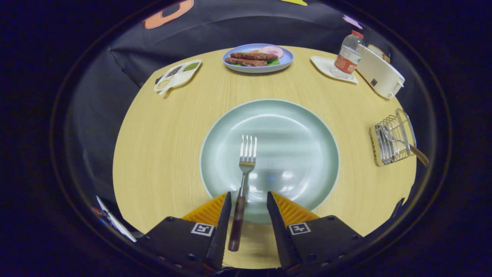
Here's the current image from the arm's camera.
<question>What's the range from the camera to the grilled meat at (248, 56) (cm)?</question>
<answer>~25.8 cm</answer>
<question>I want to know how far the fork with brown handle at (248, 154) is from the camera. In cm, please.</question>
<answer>~19.3 cm</answer>
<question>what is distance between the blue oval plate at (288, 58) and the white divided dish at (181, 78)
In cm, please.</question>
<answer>~33.0 cm</answer>
